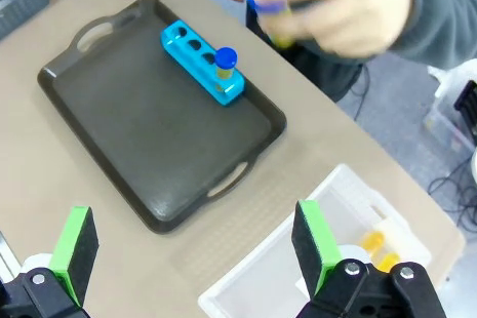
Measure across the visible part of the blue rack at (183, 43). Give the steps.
Real span ≈ 17.6 cm
Opposite edges: (165, 29), (238, 95)
Span in the image = √((238 - 165)² + (95 - 29)²) = 98 px
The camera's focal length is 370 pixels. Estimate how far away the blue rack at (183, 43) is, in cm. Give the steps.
Depth = focal length · real span / span in the image = 370 · 17.6 / 98 = 66.4 cm
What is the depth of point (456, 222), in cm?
130.4
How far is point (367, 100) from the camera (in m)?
1.637
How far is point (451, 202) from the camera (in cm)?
134.4
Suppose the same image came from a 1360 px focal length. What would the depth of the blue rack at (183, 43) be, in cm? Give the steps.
Depth = focal length · real span / span in the image = 1360 · 17.6 / 98 = 244.2 cm
